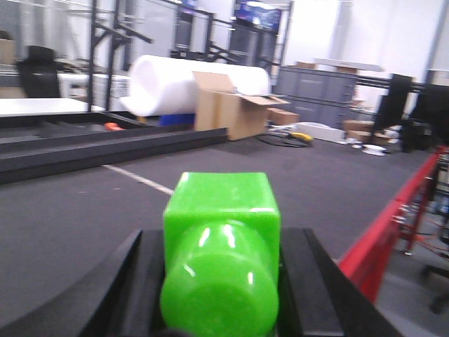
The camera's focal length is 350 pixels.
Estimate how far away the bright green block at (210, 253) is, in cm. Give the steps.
Real size ≈ 3.2 cm
Edge pixels: (164, 253), (278, 255)
Apparent size = √((278 − 164)² + (255 − 253)²) = 114 px
Depth = focal length × real size ÷ apparent size = 350 × 3.2 ÷ 114 = 9.8 cm
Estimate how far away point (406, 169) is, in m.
1.72
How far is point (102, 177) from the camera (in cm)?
114.2
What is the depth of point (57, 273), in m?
0.65
